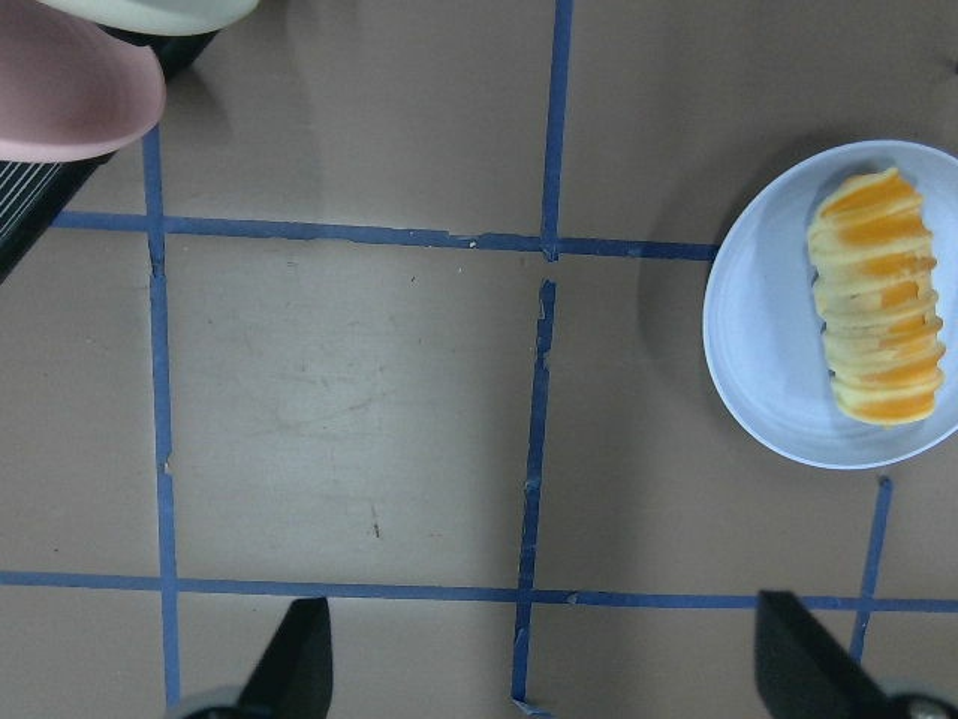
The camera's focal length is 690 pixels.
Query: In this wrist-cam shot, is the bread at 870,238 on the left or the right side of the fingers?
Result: right
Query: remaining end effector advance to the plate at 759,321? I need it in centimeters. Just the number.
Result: 28.9
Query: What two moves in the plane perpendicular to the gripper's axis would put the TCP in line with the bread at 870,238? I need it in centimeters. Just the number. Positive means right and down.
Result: [20.4, -10.0]
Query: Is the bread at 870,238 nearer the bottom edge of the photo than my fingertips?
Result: no
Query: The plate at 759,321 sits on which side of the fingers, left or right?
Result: right
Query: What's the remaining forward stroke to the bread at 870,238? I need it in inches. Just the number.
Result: 9.6
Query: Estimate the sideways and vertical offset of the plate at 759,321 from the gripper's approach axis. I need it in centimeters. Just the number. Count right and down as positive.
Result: [16.1, -5.1]
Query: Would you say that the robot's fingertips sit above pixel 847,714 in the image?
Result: yes
